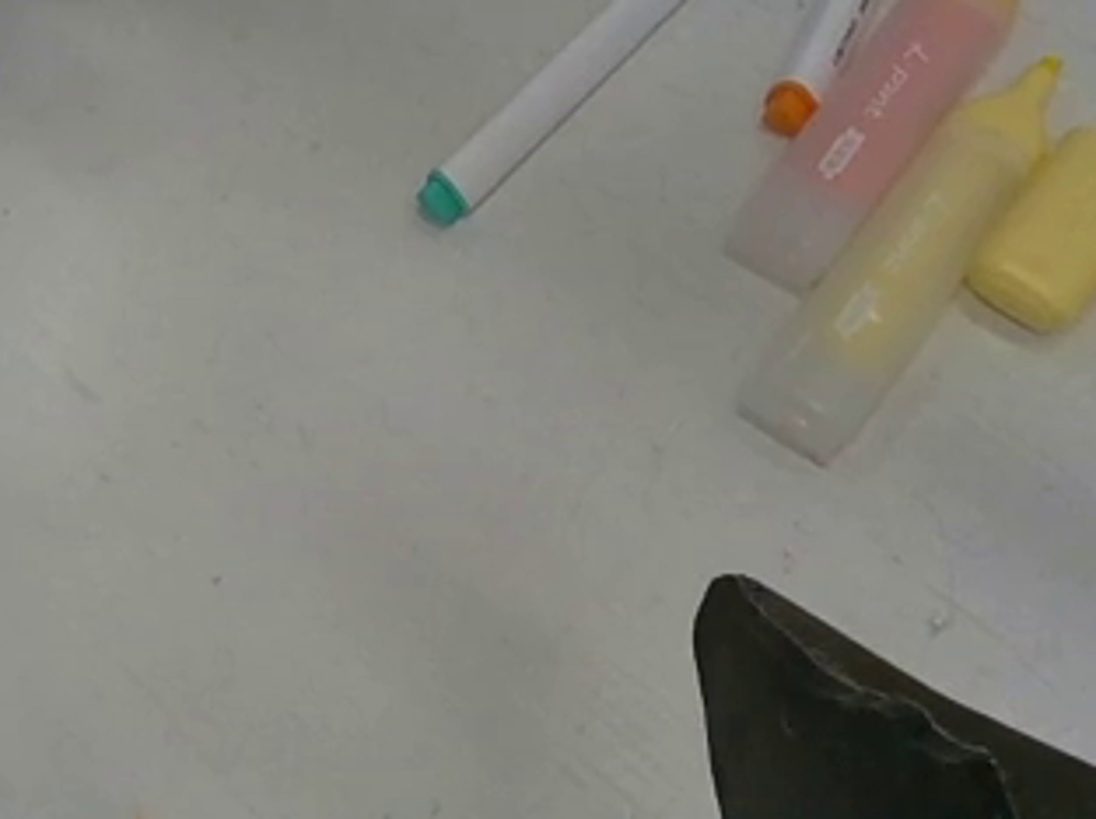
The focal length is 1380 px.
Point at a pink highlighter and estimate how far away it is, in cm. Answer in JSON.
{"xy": [933, 47], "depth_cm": 29.7}
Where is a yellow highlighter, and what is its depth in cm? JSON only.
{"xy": [880, 302], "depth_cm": 28.1}
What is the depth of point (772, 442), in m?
0.289
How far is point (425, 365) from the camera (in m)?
0.312
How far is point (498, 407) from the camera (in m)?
0.305
